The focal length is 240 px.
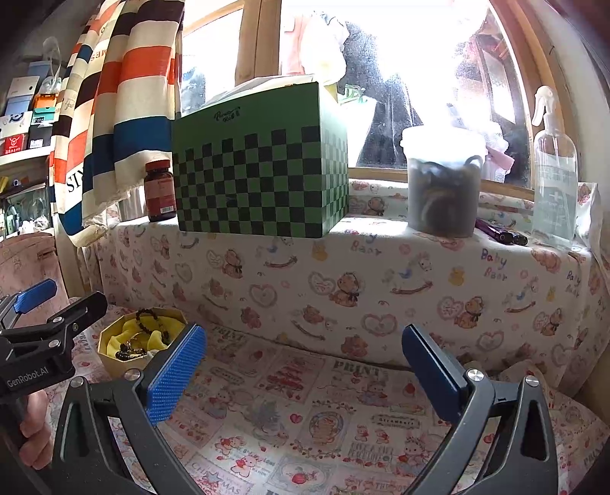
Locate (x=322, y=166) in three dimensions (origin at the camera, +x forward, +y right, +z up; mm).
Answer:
(175, 14, 72)

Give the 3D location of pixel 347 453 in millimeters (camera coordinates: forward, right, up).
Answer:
(130, 32, -151)

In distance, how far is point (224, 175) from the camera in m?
0.203

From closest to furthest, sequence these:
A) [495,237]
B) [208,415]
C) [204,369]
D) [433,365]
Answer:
[433,365] < [208,415] < [495,237] < [204,369]

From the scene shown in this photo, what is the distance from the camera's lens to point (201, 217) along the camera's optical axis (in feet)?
0.757

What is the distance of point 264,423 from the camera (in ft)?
0.531

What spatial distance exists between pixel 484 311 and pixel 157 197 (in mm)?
468

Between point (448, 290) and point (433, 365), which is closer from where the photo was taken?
point (433, 365)

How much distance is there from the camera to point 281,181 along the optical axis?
18.7 centimetres

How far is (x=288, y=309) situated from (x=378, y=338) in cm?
10.5

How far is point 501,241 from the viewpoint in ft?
0.574

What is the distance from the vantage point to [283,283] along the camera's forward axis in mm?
250

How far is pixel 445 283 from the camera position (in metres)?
0.189

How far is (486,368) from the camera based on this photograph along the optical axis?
0.623 feet

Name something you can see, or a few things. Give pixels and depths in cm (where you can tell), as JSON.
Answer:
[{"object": "lidded jar", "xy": [444, 182], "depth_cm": 18.1}, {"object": "box", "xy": [114, 363]}, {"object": "spray bottle", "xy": [555, 167]}]

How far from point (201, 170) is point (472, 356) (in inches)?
13.99

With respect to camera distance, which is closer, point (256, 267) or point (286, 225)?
point (286, 225)

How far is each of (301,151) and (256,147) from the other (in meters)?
0.042
